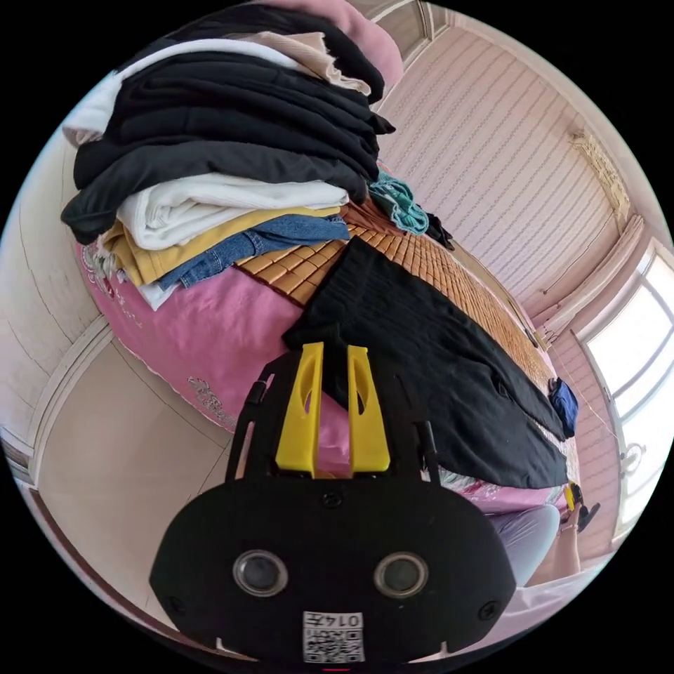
How far into the scene is the spot at (423, 262), counting from the camera (cm)? No need to be exact. Digits only.
71
need distance the spot at (351, 283) to the spot at (500, 264)
In cm, please. No need to be exact. Digits only.
300
Need the closer of the spot at (463, 240) and the spot at (475, 379) to the camera.
spot at (475, 379)
What's the depth of the spot at (500, 264) in this frame (cm)? No need to be exact. Digits only.
210
Report the depth value at the spot at (456, 357). In cm, please. No need to be exact. Digits only.
37
Ranking the spot at (465, 244) and the spot at (351, 283) by distance from the camera, which comes out farther?
spot at (465, 244)
how far the spot at (456, 357) from the spot at (463, 240)
In cm, please. No need to be exact. Digits only.
267
